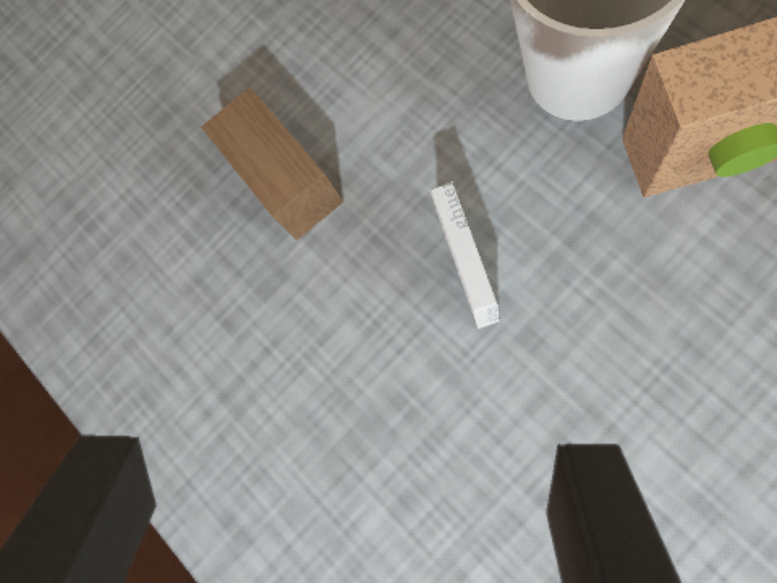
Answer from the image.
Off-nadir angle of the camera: 17°
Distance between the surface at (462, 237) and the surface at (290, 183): 8.4 cm
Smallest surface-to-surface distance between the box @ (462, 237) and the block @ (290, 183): 5.0 cm
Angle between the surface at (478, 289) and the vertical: 90°
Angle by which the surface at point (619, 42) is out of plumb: 7°
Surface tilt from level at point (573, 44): 83°
